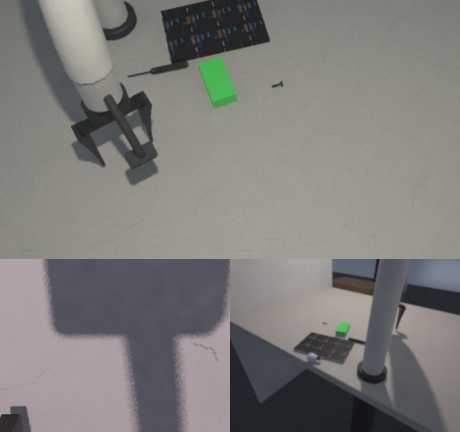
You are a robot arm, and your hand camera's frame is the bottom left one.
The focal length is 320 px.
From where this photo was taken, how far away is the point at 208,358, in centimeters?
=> 10.3 centimeters
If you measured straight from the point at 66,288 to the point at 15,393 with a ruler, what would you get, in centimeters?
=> 4.0 centimeters
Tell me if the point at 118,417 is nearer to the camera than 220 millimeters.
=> yes
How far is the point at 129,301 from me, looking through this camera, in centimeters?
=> 9.3 centimeters
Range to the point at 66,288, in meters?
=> 0.091 meters
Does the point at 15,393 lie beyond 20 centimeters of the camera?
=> no
